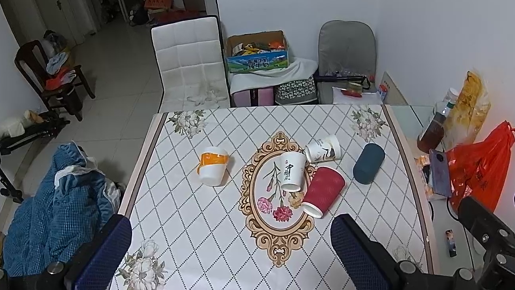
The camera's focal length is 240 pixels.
From what you can see, is the orange-banded cup near x=214, y=165 too wide to fit between fingers opened to 100 millimetres? Answer: nope
Going by the photo, to move the orange-banded cup near x=214, y=165 to where the white printed cup near x=292, y=171 is, would you go right or left? Answer: right
Going by the photo, to move the orange-banded cup near x=214, y=165 to where the red cup near x=323, y=191 is, would you go right or left? Answer: right
